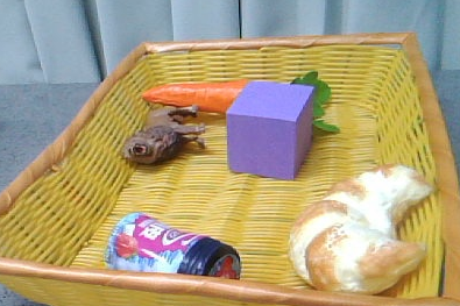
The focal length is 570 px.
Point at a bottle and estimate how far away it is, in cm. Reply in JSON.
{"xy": [144, 246], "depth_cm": 35.7}
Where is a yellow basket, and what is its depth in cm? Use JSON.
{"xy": [39, 240], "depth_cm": 40.9}
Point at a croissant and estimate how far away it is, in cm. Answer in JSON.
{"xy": [346, 248], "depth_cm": 32.3}
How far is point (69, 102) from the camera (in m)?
0.740
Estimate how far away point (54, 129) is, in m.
0.670
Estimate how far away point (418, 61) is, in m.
0.507
